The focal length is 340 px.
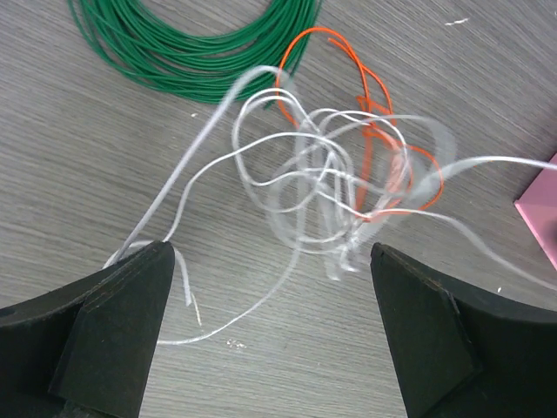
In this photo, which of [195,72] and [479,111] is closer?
[195,72]

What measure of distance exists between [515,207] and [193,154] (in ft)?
0.96

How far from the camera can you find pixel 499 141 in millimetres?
296

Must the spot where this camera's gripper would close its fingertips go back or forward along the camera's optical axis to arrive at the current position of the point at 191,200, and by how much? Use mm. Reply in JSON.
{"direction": "forward", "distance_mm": 66}

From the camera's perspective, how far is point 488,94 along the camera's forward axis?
11.24 inches

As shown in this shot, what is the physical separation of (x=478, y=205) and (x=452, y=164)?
4.8 cm

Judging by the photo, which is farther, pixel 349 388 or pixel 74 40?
pixel 349 388

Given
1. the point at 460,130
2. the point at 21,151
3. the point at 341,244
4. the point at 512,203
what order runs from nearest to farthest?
the point at 21,151
the point at 341,244
the point at 460,130
the point at 512,203

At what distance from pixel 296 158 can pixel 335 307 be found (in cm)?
11.7

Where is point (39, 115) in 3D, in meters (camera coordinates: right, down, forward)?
(-0.129, -0.052, 0.182)

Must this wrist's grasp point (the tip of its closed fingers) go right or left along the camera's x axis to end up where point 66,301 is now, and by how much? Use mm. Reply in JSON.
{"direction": "left", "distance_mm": 48}

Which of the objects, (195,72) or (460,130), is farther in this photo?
(460,130)

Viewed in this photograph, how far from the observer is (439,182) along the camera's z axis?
279mm

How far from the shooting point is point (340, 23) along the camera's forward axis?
0.766 ft

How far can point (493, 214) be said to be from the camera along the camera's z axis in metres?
0.30

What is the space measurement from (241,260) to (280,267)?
0.03 metres

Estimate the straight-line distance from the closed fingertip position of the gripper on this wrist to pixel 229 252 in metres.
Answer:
0.08

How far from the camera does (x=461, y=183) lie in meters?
0.29

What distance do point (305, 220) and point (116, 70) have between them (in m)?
0.15

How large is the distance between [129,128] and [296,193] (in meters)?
0.11

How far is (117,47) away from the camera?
182 mm

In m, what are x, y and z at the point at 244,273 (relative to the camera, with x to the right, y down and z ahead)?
(-0.024, 0.043, 0.233)

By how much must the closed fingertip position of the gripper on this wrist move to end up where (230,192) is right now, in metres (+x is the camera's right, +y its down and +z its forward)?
(-0.029, -0.030, 0.073)

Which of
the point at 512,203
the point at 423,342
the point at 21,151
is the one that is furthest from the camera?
the point at 512,203

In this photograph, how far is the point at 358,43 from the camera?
0.786 ft

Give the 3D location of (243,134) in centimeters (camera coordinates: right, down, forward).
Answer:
(-2.3, -4.9, 22.1)

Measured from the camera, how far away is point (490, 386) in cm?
6.9
